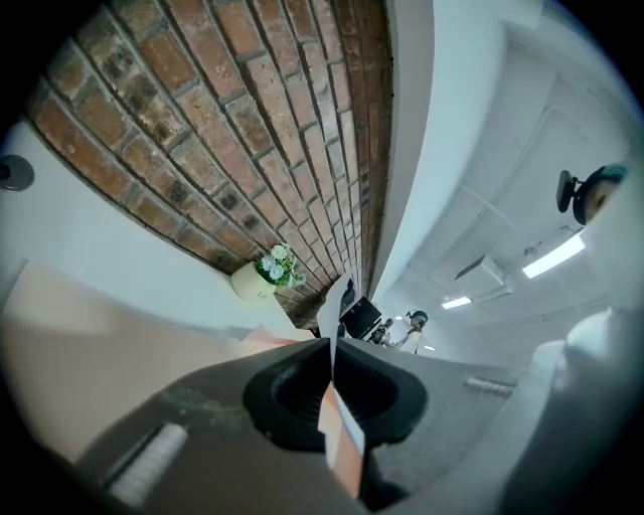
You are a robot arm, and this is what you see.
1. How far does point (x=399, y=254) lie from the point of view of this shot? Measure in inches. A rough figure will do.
Approximately 54 in.
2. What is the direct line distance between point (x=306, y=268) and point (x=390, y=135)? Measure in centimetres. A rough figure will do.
The distance is about 63 cm.
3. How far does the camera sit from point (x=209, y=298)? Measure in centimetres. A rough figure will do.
Depth: 25 cm.
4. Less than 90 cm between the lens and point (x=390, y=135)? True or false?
true
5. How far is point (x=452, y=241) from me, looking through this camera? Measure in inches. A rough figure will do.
Approximately 87 in.
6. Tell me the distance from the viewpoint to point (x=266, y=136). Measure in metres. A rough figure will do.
About 0.23 m from the camera.
